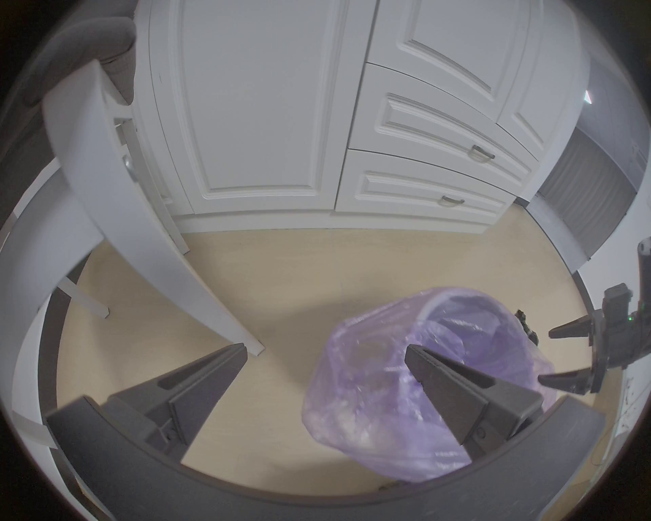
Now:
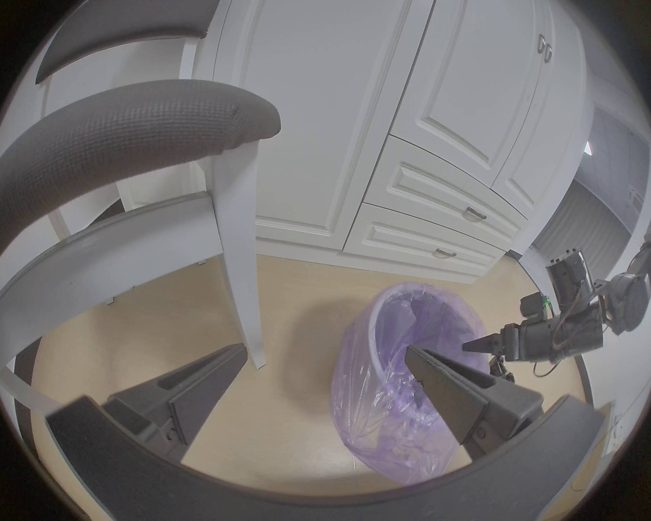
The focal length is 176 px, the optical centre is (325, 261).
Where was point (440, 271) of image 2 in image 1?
[448, 221]
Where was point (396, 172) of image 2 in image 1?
[383, 107]
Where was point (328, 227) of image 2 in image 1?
[312, 185]
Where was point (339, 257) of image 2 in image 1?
[333, 218]
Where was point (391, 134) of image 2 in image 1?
[369, 62]
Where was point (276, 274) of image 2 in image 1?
[266, 248]
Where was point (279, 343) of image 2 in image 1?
[277, 324]
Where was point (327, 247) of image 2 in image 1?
[317, 209]
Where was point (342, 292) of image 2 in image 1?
[341, 256]
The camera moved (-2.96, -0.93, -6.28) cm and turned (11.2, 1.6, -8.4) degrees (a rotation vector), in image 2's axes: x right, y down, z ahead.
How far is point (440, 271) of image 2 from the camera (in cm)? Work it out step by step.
In image 1: (448, 221)
Lens distortion: too large to triangulate
Depth by eye ≈ 68.3 cm
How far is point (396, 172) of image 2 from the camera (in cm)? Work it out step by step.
In image 1: (383, 107)
Lens distortion: too large to triangulate
Depth by eye ≈ 39.4 cm
